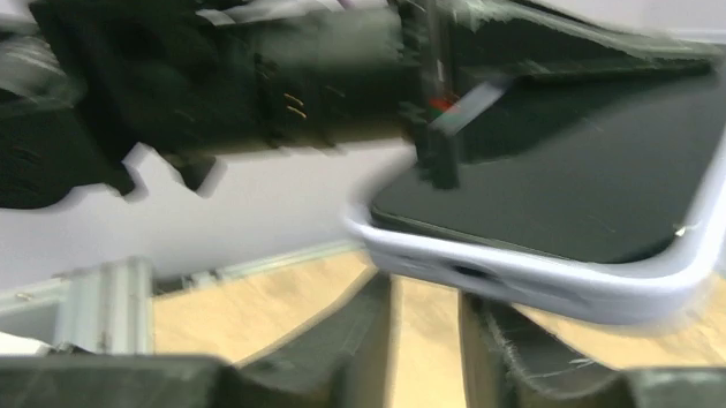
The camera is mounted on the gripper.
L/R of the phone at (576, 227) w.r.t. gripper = right
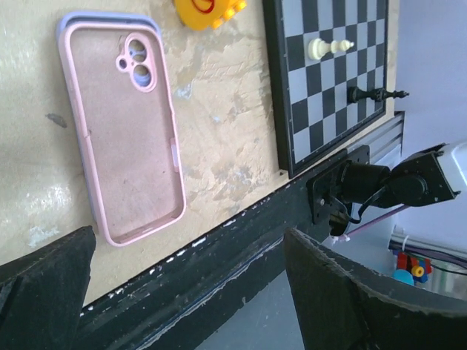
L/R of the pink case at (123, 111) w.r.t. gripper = left
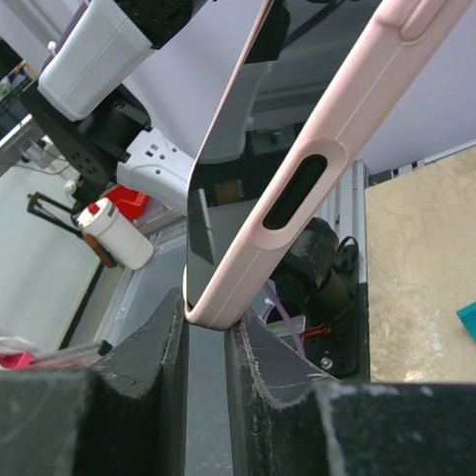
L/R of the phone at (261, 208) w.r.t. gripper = right
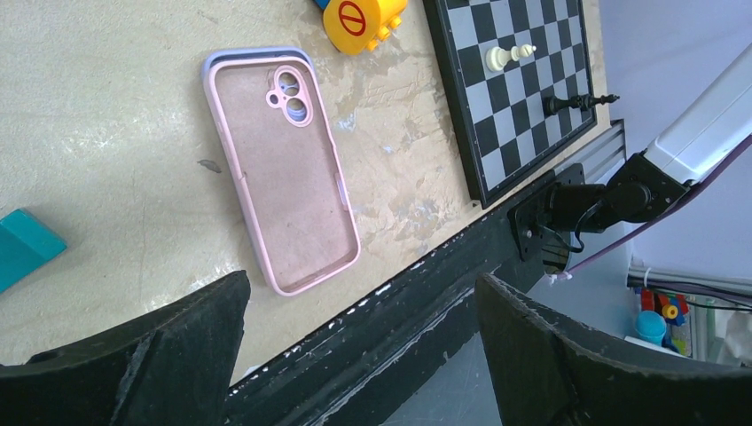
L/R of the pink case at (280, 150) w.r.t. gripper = left
